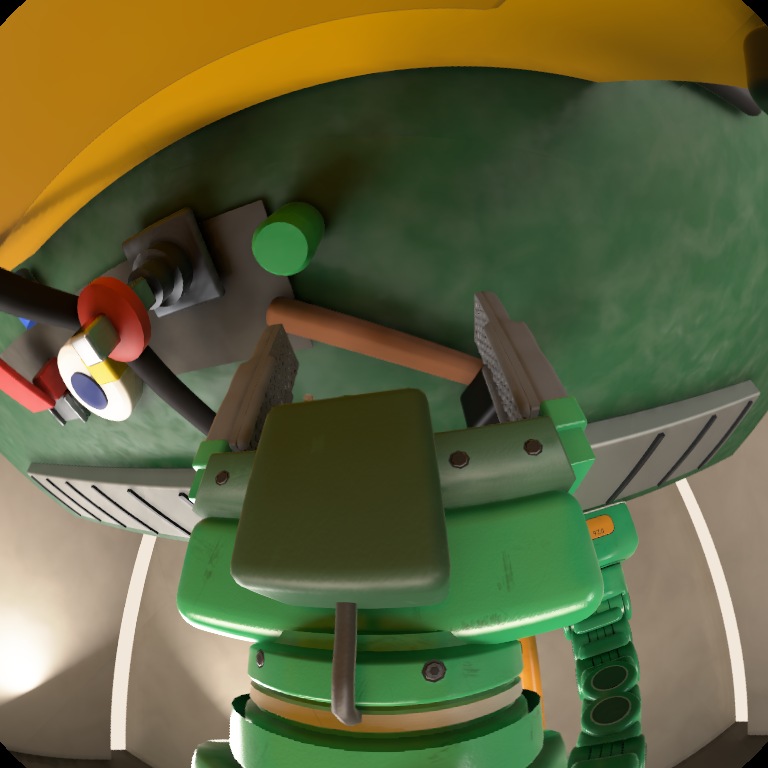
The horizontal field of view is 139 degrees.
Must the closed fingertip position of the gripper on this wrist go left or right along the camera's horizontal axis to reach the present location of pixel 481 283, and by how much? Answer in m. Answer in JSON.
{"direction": "right", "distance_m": 0.072}

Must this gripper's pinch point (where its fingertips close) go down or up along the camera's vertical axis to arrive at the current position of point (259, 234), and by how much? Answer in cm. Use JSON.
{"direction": "up", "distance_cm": 5.2}

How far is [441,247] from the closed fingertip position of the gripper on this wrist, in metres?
0.084

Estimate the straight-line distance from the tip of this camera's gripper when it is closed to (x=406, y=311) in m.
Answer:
0.080

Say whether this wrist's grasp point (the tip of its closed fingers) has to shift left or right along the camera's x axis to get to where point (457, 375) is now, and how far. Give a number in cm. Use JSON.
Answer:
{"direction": "right", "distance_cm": 6.0}

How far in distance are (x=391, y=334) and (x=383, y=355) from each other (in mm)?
16

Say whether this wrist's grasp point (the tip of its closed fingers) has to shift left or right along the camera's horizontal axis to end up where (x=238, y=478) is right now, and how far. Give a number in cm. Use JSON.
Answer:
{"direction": "left", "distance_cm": 3.6}

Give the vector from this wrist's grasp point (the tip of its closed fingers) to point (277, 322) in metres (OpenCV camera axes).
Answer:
(-0.071, -0.015, 0.051)

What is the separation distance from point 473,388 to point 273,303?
0.162 meters

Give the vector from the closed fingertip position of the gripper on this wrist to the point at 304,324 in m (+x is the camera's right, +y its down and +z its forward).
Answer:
(-0.052, -0.013, 0.053)

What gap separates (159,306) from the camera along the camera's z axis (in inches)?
7.02

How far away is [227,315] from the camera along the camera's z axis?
220 mm

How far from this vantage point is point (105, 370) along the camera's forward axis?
183 millimetres

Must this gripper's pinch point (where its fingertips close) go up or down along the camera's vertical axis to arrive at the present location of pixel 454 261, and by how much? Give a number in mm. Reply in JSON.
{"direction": "up", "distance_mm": 56}

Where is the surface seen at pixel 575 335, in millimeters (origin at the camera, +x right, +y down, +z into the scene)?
(170, -43, 243)

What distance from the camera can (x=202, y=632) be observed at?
1426 mm

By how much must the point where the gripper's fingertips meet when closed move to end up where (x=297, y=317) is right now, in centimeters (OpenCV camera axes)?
(-5.7, -1.8, 5.0)

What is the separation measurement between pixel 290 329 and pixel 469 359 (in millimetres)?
138

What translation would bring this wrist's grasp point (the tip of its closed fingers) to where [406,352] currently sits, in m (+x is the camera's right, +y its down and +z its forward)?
(0.018, 0.004, 0.072)

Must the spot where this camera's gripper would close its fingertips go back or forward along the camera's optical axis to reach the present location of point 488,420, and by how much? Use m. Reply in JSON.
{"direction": "forward", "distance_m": 0.064}
